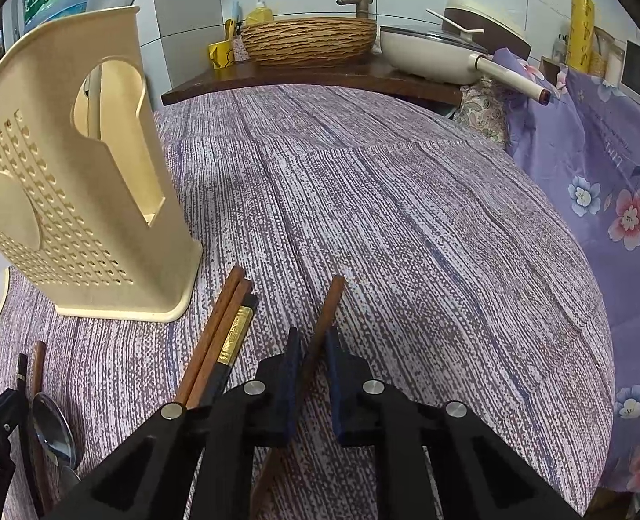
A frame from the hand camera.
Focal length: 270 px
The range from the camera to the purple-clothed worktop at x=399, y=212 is 18.7 cm.
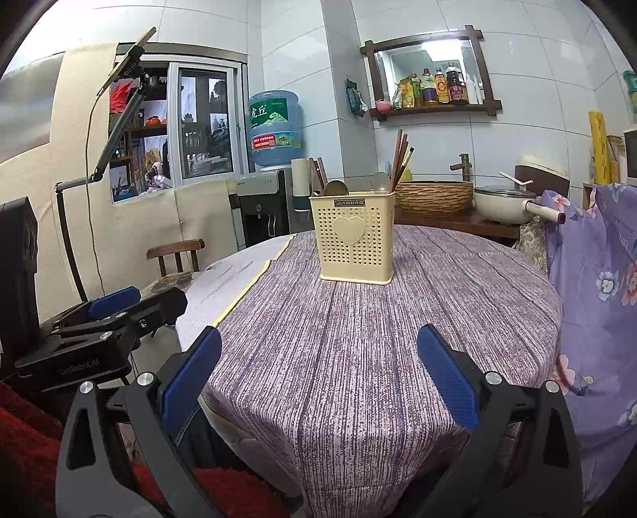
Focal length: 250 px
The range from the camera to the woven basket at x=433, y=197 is 87.0 cm.
